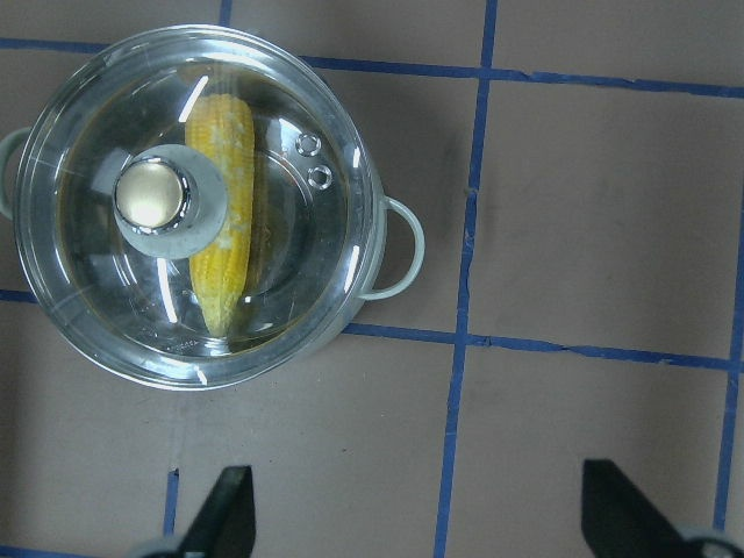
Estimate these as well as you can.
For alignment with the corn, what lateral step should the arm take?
0.126 m left
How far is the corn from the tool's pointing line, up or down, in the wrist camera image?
0.152 m up
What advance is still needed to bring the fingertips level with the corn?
0.253 m
